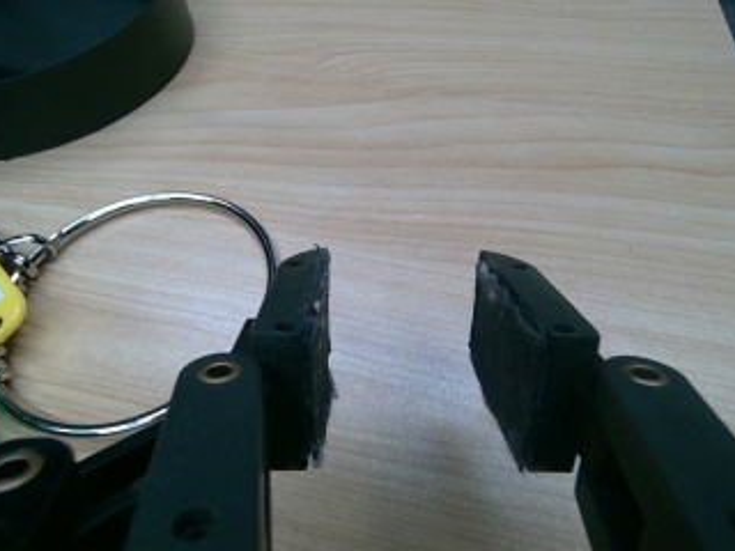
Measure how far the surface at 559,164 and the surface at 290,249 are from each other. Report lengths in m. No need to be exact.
0.10 meters

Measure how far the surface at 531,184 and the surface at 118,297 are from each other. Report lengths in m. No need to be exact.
0.14 meters

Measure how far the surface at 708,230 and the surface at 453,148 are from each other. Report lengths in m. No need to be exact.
0.09 meters

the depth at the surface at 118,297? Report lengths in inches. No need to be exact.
6 inches

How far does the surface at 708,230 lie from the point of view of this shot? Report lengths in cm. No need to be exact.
16 centimeters

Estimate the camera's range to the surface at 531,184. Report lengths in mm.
174 millimeters

